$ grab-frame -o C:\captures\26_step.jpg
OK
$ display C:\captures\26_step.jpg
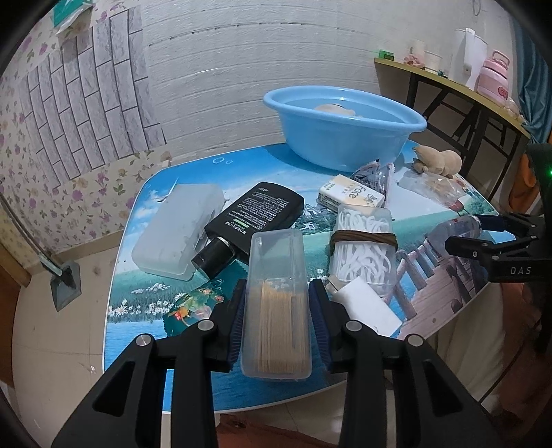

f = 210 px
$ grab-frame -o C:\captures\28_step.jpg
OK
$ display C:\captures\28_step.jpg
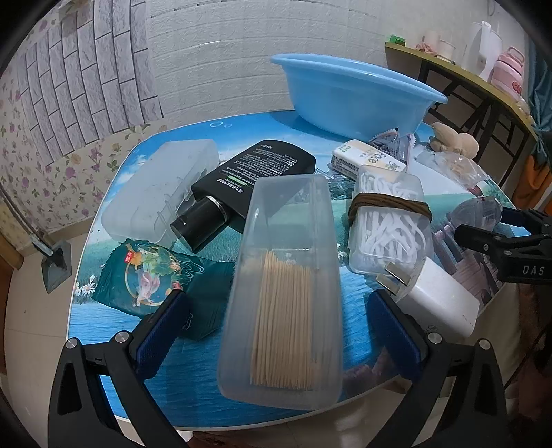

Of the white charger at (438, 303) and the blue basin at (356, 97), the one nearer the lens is the white charger.
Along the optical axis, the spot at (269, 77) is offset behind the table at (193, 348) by 50.9 centimeters.
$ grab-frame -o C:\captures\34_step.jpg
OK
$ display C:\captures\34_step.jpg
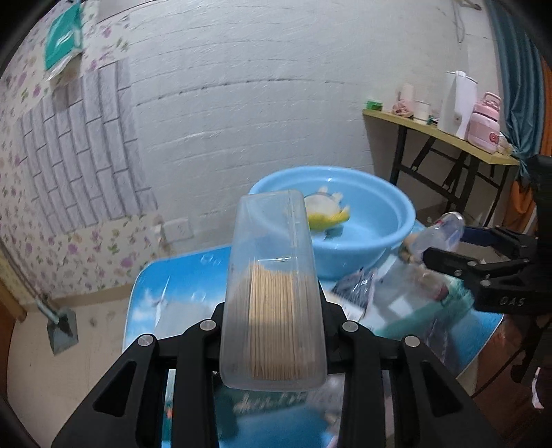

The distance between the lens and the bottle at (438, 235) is 13.4 centimeters.
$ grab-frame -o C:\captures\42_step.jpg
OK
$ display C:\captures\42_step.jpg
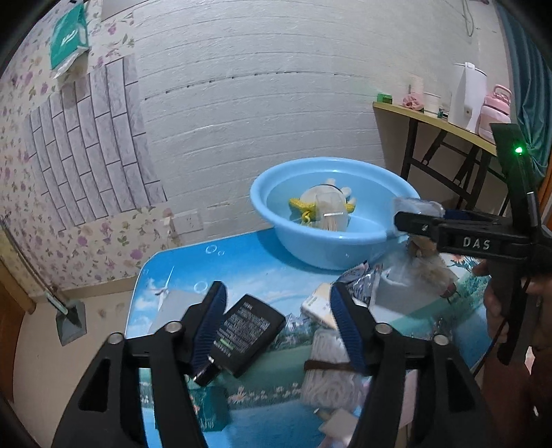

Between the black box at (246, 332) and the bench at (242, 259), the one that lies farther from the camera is the bench.
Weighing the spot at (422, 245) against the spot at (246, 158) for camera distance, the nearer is the spot at (422, 245).
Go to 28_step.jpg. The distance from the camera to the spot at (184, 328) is 9.7 centimeters.
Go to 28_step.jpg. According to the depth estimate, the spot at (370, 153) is 17.6 centimeters from the camera.
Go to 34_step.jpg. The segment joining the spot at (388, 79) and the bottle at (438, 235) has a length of 96.3 centimeters.
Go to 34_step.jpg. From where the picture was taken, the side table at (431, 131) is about 48.1 centimeters away.
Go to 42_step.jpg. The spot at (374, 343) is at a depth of 6.6 centimeters.
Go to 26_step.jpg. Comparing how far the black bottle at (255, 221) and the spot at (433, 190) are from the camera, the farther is the spot at (433, 190).
